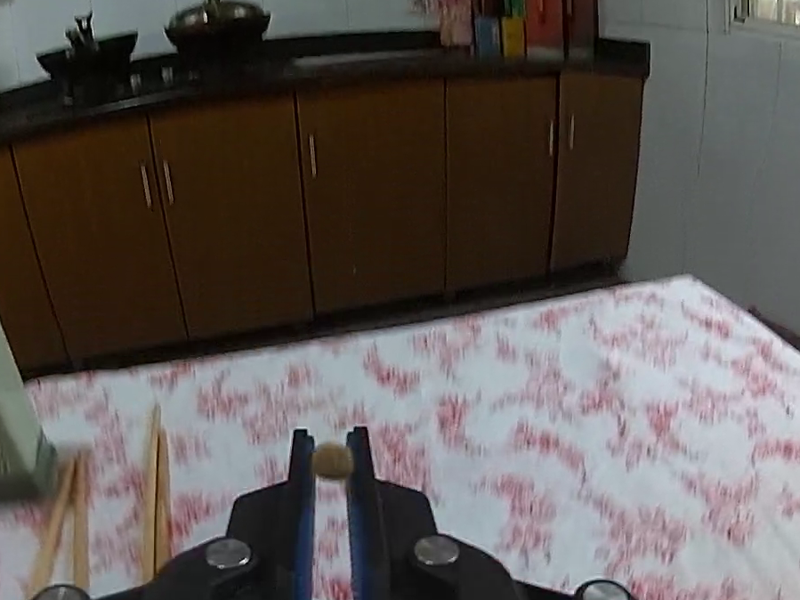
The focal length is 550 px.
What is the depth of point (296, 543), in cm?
8.7
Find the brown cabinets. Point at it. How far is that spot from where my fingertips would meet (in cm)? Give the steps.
Where the fingertips would meet: pixel (334, 464), depth: about 12.9 cm
Brown cabinets: pixel (243, 205), depth: about 140.8 cm
Ahead = object depth - fingertip depth = 140.8 - 12.9 = 127.9 cm
Right of the fingertips: about -22.7 cm
Down from the fingertips: about -32.0 cm
Distance = sqrt(ahead^2 + right^2 + down^2) = sqrt(127.9^2 + (-22.7)^2 + (-32.0)^2) = 133.8 cm
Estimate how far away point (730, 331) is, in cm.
42.4
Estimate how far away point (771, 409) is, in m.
0.323
